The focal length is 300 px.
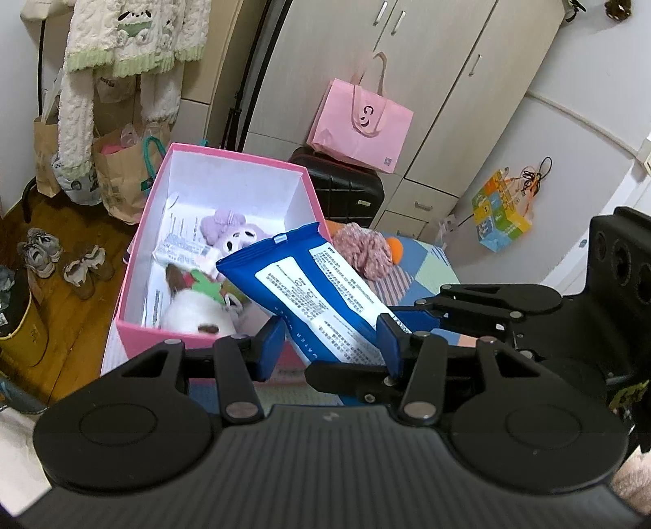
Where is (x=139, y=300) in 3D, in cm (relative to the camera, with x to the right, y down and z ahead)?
(-18.9, 4.9, 25.9)

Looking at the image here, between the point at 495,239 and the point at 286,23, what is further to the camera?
the point at 495,239

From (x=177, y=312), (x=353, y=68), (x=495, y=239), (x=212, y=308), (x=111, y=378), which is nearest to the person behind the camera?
(x=111, y=378)

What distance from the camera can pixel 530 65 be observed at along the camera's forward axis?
897mm

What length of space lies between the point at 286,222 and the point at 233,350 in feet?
1.325

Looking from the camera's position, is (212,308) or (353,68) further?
(353,68)

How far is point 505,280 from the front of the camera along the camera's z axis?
1007mm

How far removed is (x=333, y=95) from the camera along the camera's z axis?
3.053 ft

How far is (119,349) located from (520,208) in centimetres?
116.9

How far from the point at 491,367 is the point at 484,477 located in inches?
1.68

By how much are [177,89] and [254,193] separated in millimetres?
882

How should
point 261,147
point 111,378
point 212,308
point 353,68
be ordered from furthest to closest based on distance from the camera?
1. point 261,147
2. point 353,68
3. point 212,308
4. point 111,378

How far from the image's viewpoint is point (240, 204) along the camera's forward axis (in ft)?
1.500

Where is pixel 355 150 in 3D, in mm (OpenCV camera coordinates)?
(93, -345, 1005)

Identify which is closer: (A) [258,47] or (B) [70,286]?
(B) [70,286]

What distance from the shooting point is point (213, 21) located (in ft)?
2.694

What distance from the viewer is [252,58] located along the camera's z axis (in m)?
1.050

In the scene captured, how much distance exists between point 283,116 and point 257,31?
41.8cm

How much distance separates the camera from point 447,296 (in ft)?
0.653

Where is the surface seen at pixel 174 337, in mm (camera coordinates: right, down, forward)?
(-109, 61, 190)

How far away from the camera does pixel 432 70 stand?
947 millimetres

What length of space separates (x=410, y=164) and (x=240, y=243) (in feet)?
3.402

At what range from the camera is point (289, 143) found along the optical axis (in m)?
1.116
